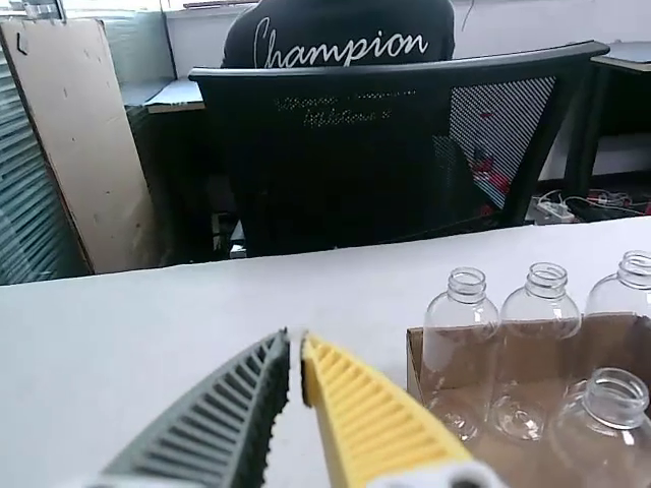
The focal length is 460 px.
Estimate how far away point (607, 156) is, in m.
2.25
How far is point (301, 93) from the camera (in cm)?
53.2
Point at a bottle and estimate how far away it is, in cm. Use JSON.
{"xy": [462, 319], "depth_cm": 24.7}
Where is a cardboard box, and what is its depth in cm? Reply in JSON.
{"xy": [615, 341], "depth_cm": 25.3}
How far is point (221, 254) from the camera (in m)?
1.91
